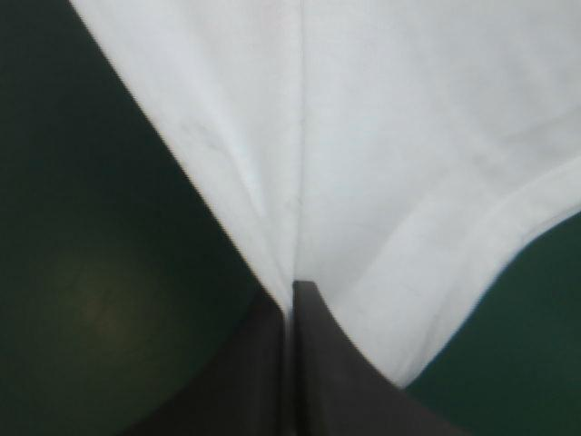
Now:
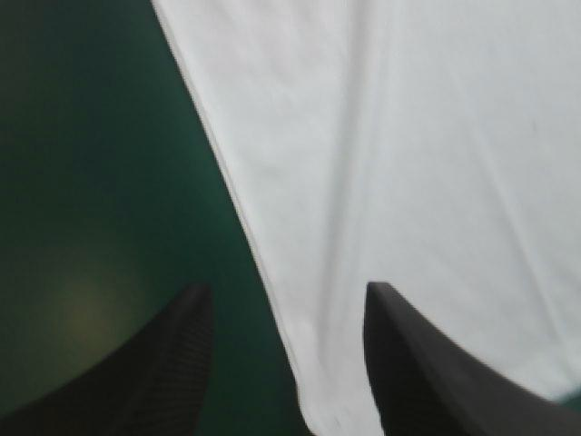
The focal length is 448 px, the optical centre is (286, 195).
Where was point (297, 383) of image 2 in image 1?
out of view
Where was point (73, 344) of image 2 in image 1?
out of view
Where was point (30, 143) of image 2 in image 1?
out of view
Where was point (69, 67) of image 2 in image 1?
out of view
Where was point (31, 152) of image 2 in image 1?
out of view
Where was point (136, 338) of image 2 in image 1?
on the gripper
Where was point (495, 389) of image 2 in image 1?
on the gripper
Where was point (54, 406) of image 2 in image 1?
on the gripper
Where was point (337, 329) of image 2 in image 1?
out of view
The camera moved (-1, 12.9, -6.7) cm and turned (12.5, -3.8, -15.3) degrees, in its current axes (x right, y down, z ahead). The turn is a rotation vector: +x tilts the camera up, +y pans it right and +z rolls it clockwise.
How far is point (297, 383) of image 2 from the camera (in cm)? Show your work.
Same point in image 1: out of view, so can't triangulate
Depth by eye ~ 26.1 cm
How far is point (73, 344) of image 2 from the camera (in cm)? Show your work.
Same point in image 1: out of view, so can't triangulate
Depth by eye ~ 26.2 cm
